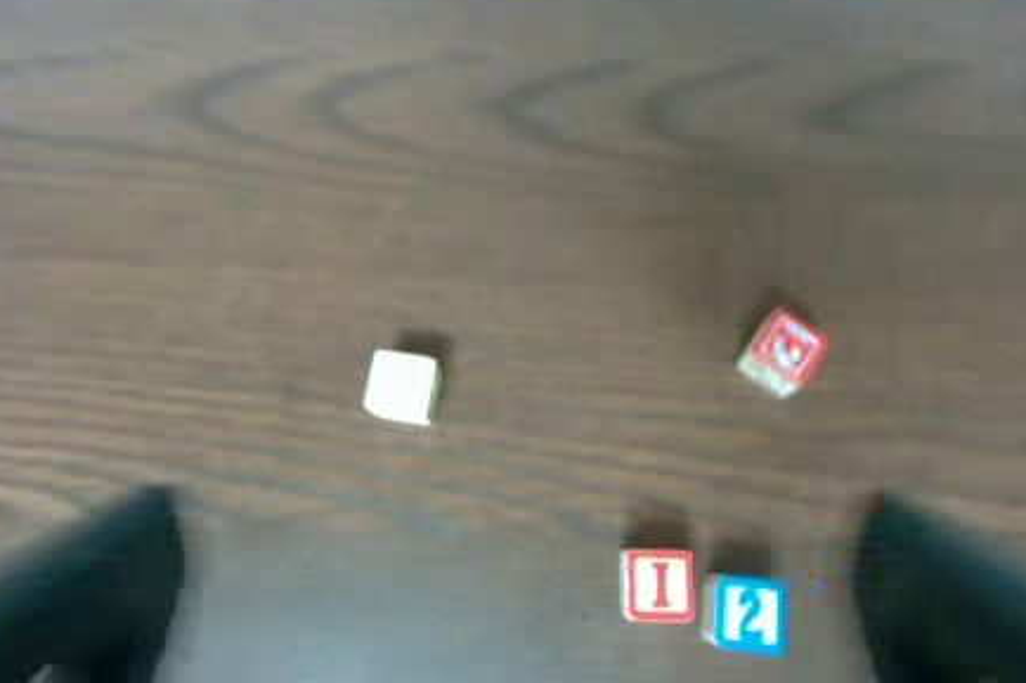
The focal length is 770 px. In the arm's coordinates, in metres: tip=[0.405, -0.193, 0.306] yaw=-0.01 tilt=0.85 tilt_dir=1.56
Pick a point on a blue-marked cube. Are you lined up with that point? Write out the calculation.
Blue-marked cube: pixel (745, 622)
Going straight down, the gripper lands at: (508, 567)
Offset right in the image ≈ 0.108 m
Offset up in the image ≈ -0.023 m
Image right, in the arm's axes = (cos(yaw), sin(yaw)) = (cos(-0.01), sin(-0.01)) = (1.000, -0.010)
Image up, in the arm's axes = (-sin(yaw), cos(yaw)) = (0.010, 1.000)
Move = offset right × image right + offset up × image up = 0.108 × (1.000, -0.010) + (-0.023) × (0.010, 1.000) = (0.108, -0.024) m
Target = tip + move = (0.405, -0.193) + (0.108, -0.024) = (0.513, -0.217) m
Length of the move = √(0.108² + (-0.024)²) = 0.111 m
Lined up (within 0.02 m)? 0.111 ≥ 0.02, so no
